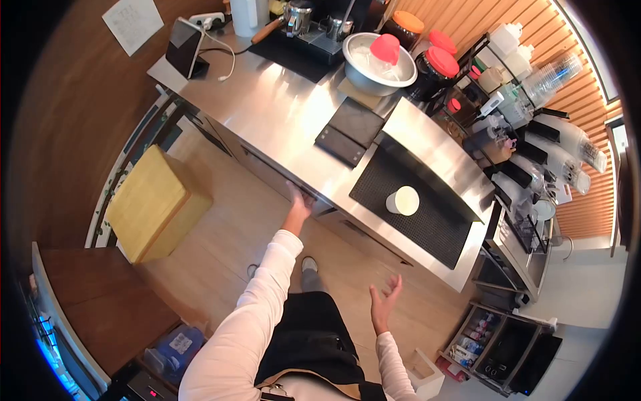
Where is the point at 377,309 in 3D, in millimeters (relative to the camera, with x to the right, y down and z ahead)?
(153, 293, 474)

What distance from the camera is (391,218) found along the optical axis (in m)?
0.54

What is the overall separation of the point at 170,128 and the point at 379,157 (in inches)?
49.40

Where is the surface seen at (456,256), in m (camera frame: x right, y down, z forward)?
(0.449, 0.190, 0.552)

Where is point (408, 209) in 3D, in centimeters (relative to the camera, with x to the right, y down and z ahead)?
(21.6, 2.6, 47.2)

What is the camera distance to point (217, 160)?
4.051ft

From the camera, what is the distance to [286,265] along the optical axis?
0.39 meters

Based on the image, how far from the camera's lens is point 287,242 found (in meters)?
0.43

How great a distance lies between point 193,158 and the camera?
1197mm

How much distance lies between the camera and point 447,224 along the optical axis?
0.57m

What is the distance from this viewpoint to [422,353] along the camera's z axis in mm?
1228

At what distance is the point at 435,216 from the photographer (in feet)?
1.87

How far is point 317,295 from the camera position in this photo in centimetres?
75.5

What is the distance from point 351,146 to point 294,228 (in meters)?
0.26
